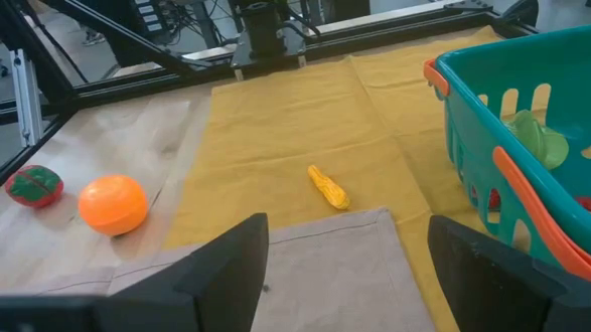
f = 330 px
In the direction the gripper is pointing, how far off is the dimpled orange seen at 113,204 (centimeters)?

15.8

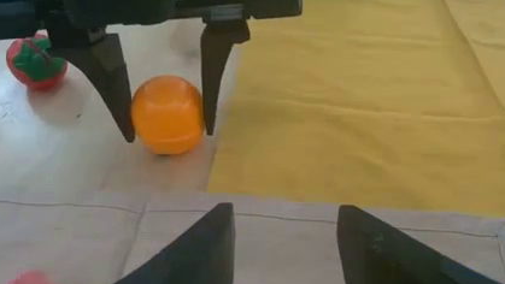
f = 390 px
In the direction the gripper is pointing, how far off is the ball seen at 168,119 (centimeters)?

15.2

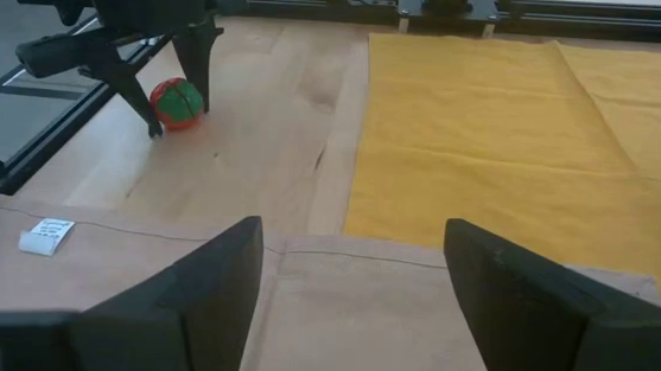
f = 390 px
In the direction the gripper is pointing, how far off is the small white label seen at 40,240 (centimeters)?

13.3

